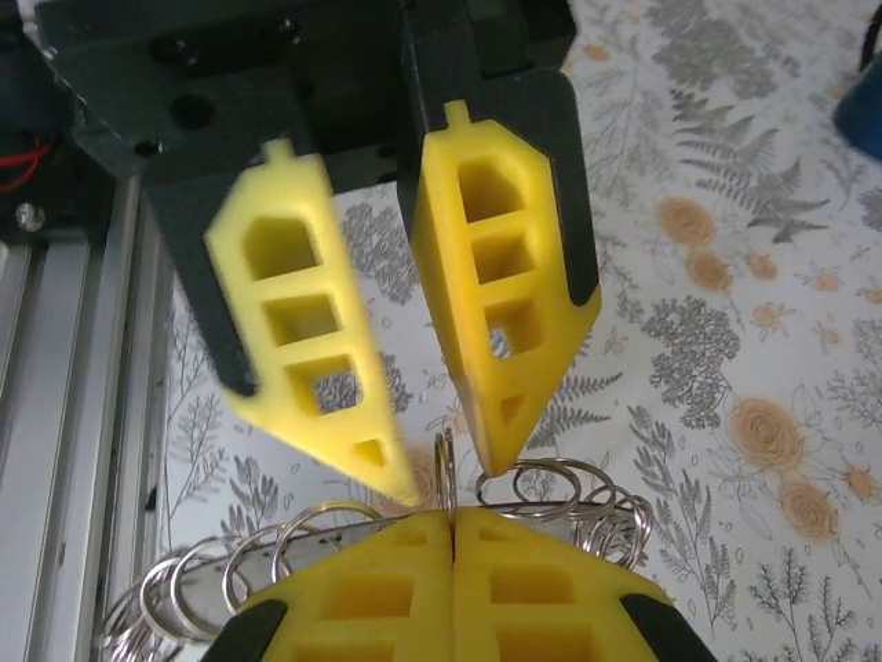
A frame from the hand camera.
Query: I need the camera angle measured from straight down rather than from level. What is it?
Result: 29°
